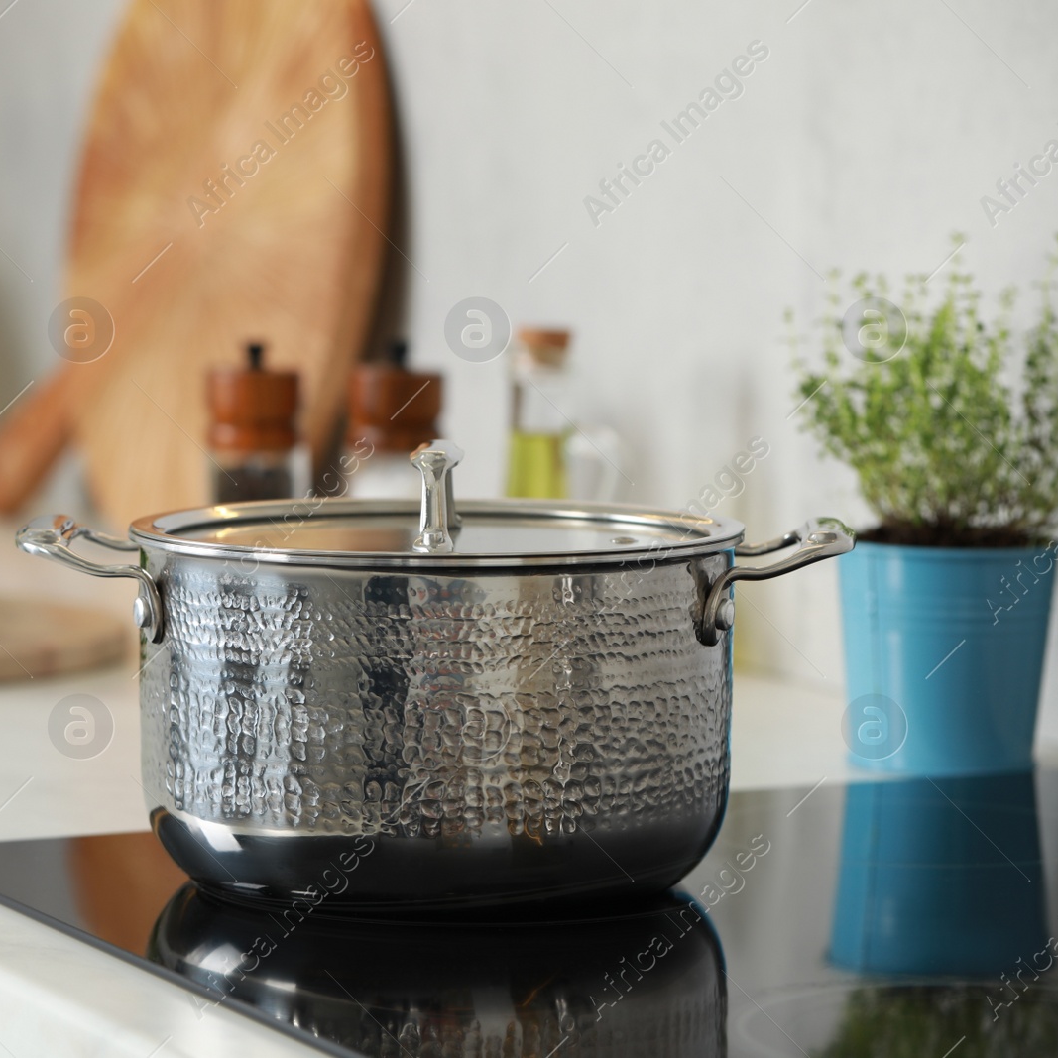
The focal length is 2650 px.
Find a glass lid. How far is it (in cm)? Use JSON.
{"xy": [454, 546], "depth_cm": 95.8}
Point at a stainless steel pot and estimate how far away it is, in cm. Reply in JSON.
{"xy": [435, 689], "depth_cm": 88.8}
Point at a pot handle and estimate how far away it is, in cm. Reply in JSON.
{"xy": [805, 555], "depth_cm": 94.0}
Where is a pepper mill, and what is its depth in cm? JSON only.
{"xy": [253, 428], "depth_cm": 151.3}
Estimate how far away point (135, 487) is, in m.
1.928
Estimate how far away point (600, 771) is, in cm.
89.9
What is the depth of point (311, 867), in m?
0.905
